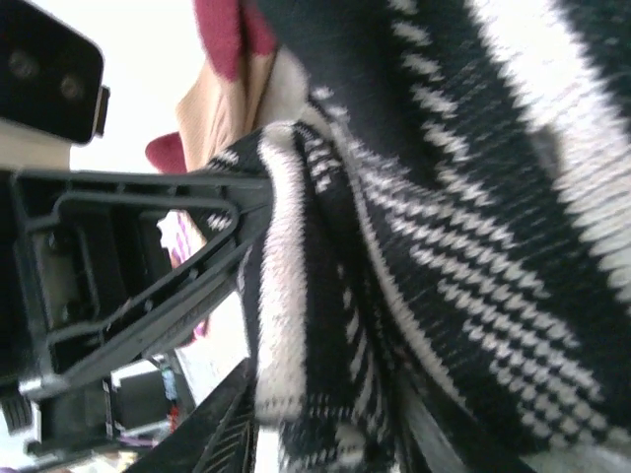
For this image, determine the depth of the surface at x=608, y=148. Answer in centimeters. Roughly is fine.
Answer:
5 centimeters
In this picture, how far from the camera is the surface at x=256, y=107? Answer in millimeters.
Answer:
163 millimeters
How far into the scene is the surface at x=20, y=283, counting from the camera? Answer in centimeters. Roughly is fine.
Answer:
11 centimeters
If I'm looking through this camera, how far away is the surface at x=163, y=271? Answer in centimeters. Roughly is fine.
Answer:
14 centimeters
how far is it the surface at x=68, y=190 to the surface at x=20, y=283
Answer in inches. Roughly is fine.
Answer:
1 inch
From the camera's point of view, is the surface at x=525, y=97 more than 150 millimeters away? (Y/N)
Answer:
N
